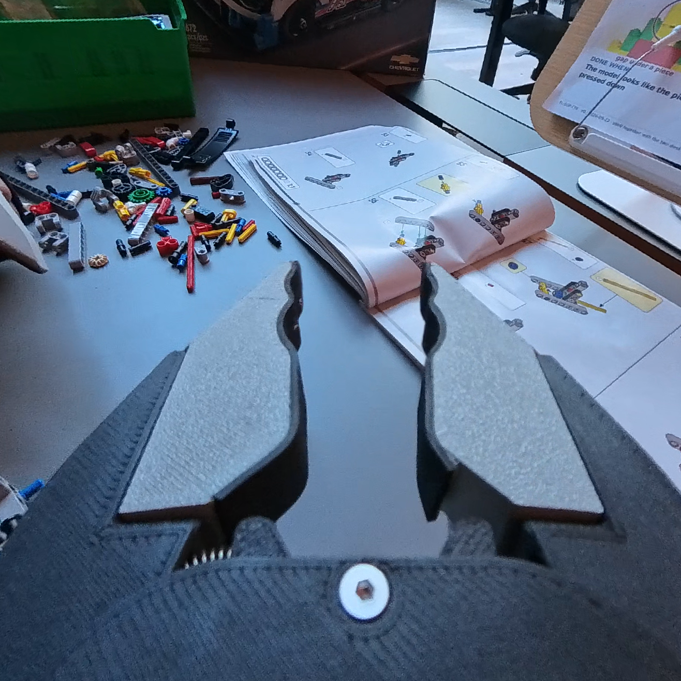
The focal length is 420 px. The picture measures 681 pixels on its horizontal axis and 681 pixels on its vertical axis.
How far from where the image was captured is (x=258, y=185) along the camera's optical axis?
1.286 feet

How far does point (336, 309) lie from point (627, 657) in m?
0.250

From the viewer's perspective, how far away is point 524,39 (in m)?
1.918

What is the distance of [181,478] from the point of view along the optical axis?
70 millimetres

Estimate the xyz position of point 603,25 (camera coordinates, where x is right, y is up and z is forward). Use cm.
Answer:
(21.7, 26.0, 30.9)

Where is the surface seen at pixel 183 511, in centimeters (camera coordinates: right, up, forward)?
(-2.3, -2.5, 6.6)

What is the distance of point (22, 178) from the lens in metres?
0.389

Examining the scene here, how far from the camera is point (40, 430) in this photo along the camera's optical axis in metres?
0.228

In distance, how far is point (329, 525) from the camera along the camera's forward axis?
0.198 m

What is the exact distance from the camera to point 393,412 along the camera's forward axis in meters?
0.236

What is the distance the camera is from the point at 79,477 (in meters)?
0.071

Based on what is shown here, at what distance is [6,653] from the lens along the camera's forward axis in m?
0.053

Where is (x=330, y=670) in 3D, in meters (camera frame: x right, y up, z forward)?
(-0.001, -0.034, 0.047)

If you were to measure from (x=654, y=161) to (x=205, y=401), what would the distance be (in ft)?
1.153

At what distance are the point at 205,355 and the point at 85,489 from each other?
33mm

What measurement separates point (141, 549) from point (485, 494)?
0.051 m

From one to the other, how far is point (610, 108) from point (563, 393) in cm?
34.7
